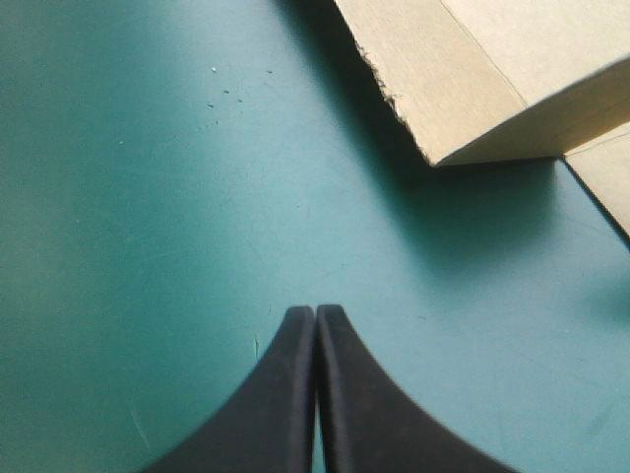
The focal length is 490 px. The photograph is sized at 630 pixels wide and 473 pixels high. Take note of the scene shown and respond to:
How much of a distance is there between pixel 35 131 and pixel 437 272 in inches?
8.83

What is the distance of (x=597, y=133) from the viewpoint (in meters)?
0.239

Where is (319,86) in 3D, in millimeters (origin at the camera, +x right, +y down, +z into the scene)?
(5, -75, 289)

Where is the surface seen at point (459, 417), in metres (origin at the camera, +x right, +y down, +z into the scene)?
(0.060, 0.084, 0.201)

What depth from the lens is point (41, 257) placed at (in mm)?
231

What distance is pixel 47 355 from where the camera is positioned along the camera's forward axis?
8.25 inches

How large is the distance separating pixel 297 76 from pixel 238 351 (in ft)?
0.542

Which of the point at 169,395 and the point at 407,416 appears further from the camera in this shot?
the point at 169,395

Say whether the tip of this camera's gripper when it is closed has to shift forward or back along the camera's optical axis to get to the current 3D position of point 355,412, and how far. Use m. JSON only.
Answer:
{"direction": "back", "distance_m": 0.047}

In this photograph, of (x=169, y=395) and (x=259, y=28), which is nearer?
(x=169, y=395)

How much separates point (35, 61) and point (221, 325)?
201 millimetres

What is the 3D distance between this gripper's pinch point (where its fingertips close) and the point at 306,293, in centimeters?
10.6

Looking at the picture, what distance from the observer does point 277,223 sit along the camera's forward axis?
244 millimetres

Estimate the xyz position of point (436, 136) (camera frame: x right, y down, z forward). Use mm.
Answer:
(60, -36, 233)

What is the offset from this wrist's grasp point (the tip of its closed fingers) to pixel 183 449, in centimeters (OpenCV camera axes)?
(-1.8, -0.1, -5.6)

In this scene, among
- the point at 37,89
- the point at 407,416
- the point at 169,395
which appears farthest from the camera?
the point at 37,89

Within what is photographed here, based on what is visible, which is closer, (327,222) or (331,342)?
(331,342)

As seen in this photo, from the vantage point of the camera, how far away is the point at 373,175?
259 millimetres

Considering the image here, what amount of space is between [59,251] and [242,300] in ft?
0.298

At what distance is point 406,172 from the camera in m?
0.260

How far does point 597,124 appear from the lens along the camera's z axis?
223mm

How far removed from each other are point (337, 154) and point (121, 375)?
5.90 inches

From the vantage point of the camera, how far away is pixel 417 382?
0.207 metres

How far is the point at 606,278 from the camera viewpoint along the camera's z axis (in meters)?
0.233

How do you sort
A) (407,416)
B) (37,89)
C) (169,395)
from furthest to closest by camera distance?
(37,89) > (169,395) > (407,416)

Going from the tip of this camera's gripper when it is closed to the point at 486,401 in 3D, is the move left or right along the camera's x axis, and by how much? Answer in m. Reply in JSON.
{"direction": "right", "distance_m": 0.071}

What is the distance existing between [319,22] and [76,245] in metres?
0.200
